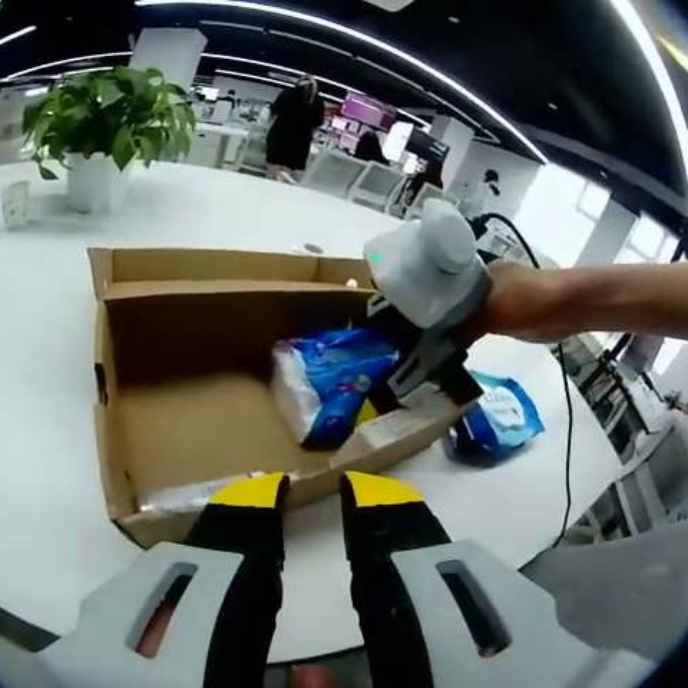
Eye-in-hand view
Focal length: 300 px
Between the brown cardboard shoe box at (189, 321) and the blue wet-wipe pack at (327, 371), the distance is 12.4 centimeters.
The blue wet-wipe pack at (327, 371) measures 9.5 centimeters across.
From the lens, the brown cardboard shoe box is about 23.7 centimeters away.
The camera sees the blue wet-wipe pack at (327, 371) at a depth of 25.7 centimeters.
